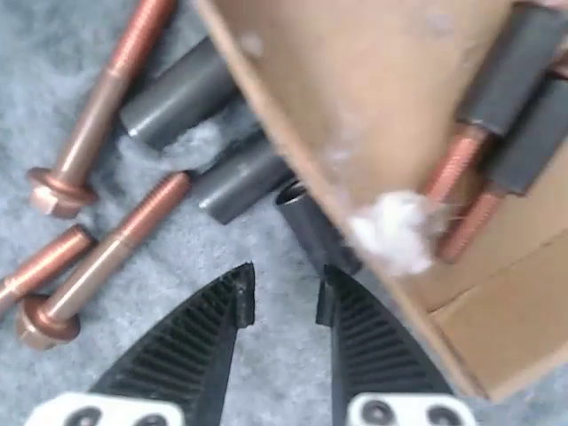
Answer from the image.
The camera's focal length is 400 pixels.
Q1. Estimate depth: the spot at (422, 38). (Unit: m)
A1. 0.136 meters

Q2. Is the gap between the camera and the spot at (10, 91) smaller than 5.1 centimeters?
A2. no

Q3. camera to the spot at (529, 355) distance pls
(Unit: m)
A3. 0.132 meters

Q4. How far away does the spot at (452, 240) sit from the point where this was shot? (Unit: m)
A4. 0.150 meters

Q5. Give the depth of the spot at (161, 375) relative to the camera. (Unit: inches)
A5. 3.4 inches

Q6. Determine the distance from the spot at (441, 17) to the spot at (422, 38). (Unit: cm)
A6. 0.9 centimeters

